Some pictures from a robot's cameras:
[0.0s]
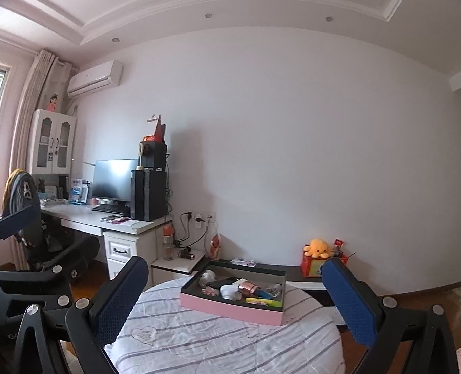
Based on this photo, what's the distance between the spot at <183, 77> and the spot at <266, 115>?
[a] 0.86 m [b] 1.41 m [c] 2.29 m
a
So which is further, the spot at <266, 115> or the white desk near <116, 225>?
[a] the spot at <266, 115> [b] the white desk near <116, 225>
a
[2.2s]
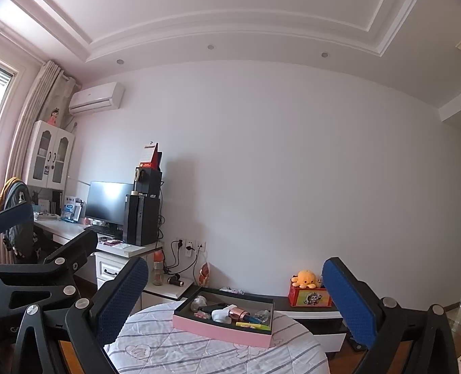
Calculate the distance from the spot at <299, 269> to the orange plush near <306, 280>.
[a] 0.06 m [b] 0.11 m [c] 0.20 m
c
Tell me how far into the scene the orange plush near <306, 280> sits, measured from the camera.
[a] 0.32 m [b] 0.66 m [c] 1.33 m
c
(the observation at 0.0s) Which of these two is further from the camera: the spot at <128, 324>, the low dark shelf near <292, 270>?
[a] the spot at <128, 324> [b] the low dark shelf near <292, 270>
b
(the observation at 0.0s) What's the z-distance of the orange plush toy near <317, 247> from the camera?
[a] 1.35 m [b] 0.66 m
a
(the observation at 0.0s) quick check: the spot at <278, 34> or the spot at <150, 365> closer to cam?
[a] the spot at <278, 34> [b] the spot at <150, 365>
b
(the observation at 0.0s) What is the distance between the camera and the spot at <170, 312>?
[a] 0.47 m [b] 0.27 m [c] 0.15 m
a
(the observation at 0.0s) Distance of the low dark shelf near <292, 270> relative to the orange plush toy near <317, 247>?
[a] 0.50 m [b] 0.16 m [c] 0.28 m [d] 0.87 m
c
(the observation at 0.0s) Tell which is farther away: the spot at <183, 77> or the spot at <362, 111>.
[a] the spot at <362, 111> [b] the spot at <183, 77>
b
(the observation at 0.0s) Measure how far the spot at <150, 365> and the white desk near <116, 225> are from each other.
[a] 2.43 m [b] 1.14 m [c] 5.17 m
b
